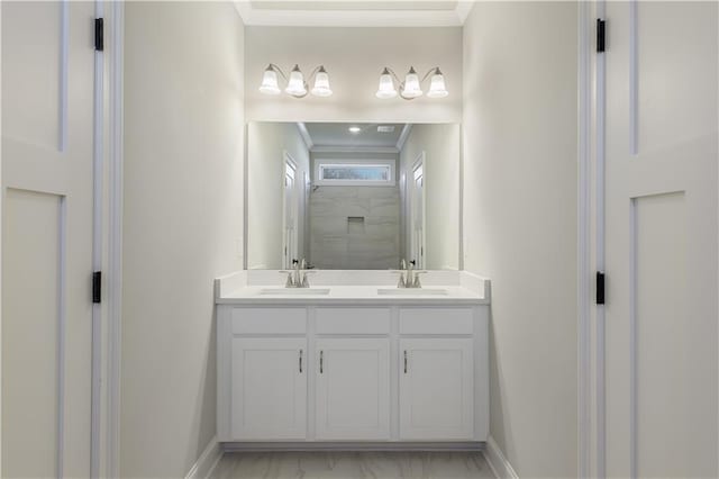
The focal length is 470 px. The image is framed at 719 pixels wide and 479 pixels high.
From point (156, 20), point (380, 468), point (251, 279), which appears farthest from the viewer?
point (251, 279)

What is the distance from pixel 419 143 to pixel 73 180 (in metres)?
2.22

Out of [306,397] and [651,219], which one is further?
[306,397]

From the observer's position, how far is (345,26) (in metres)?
3.06

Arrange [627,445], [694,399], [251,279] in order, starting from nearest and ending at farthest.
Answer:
[694,399] → [627,445] → [251,279]

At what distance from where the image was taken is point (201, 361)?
2.27 meters

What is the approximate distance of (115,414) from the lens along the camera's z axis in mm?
1472

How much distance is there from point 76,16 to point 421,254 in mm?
2272

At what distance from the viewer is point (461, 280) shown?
3018 mm

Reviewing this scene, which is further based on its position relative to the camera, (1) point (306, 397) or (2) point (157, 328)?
(1) point (306, 397)

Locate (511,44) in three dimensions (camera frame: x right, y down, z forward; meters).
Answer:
(0.69, -0.89, 2.12)

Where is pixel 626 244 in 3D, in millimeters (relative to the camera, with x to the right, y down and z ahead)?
(743, 14, 1302)

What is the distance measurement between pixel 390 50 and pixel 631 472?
2.67 metres

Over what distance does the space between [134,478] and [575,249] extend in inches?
65.7

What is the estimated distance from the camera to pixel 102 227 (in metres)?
1.42

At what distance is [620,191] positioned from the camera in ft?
4.35

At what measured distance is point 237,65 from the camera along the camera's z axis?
9.40 feet

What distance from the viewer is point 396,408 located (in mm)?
2520

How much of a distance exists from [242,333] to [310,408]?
21.5 inches

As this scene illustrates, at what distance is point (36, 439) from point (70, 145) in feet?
2.49

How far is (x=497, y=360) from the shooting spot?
2.38m

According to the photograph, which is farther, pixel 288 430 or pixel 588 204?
pixel 288 430

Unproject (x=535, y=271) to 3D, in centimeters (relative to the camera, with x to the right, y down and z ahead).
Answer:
(70, 13, 186)
